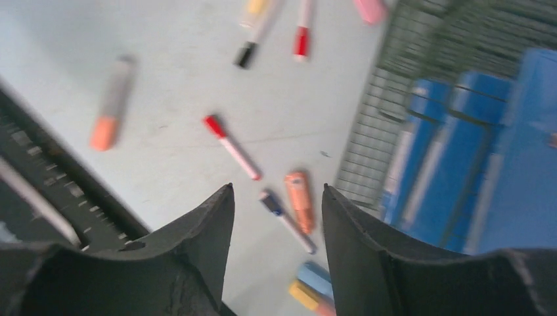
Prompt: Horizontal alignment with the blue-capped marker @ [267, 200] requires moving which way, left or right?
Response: left

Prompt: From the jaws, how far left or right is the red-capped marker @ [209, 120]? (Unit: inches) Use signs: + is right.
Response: -3.5

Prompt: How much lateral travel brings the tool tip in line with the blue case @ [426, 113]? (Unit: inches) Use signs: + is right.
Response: 5.2

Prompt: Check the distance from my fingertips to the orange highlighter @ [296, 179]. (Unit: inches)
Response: 8.7

